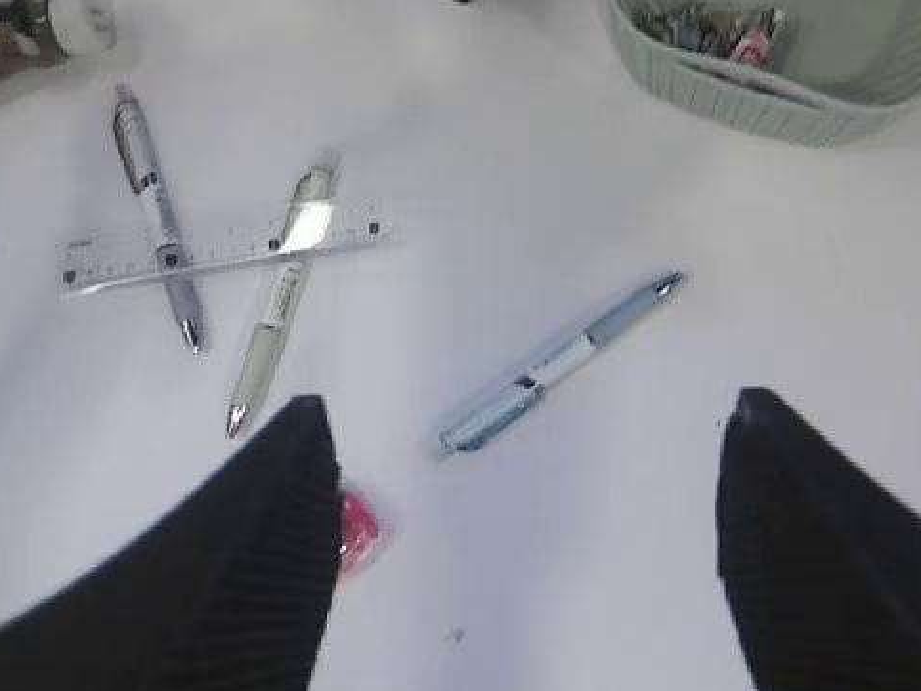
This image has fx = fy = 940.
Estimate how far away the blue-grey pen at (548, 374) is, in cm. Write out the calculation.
True span ≈ 14.0 cm
Edge pixels: (442, 453), (682, 276)
Apparent span = √((682 − 442)² + (453 − 276)²) = 298 px
Depth = focal length × true span ÷ apparent span = 940 × 14.0 ÷ 298 = 44.2 cm
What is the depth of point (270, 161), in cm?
48.3
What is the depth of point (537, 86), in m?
0.485
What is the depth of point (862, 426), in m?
0.431
